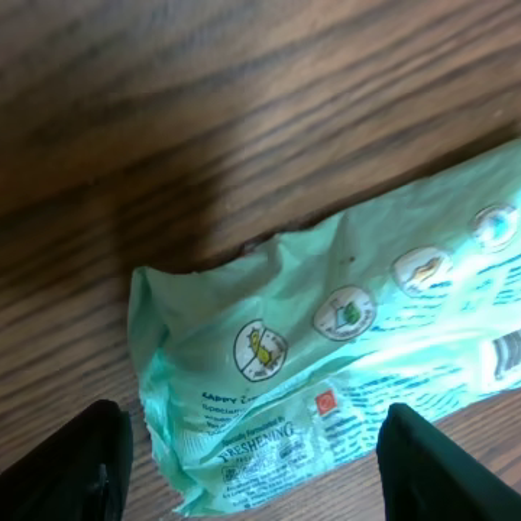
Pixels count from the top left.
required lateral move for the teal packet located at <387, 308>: right
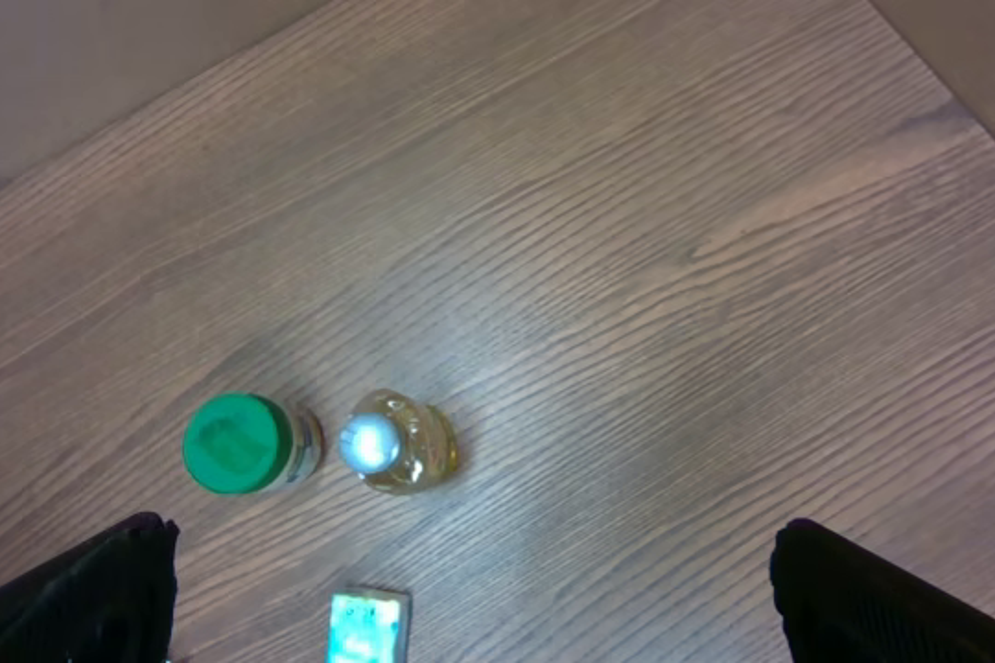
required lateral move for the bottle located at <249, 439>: left
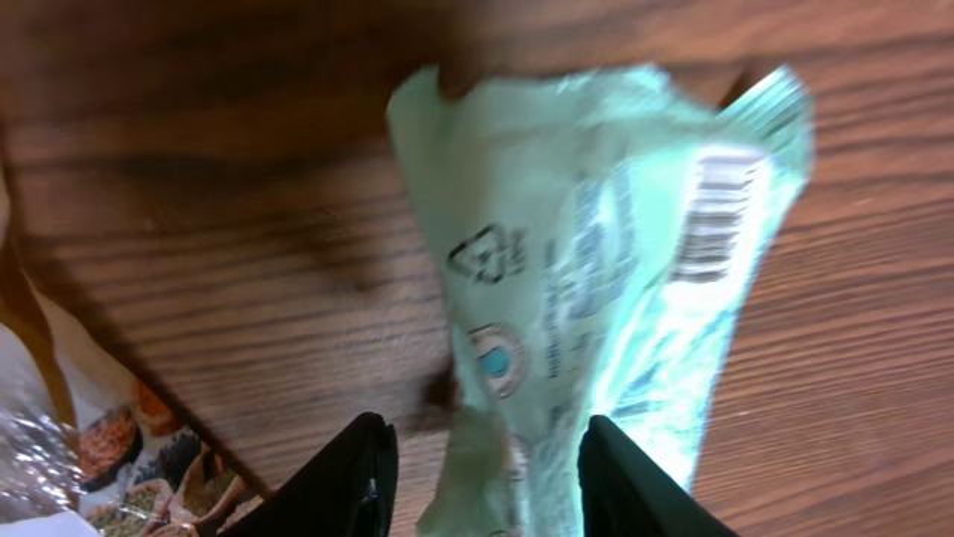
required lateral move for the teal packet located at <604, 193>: right
